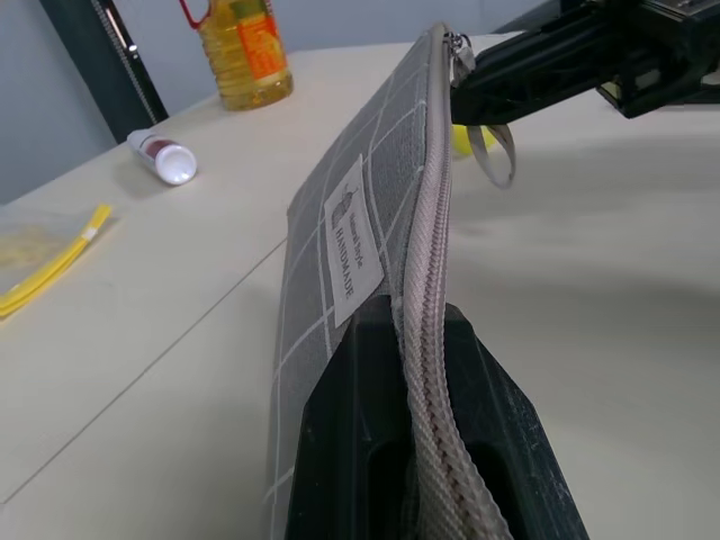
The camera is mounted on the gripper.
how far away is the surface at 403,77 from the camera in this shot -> about 15.3 cm
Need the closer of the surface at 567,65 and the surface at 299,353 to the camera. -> the surface at 299,353
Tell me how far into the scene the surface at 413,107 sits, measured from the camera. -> about 13.1 cm
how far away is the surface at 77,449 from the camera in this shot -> about 21.1 cm
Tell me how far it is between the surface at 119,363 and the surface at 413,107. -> about 21.9 cm
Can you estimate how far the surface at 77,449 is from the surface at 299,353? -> about 15.5 cm
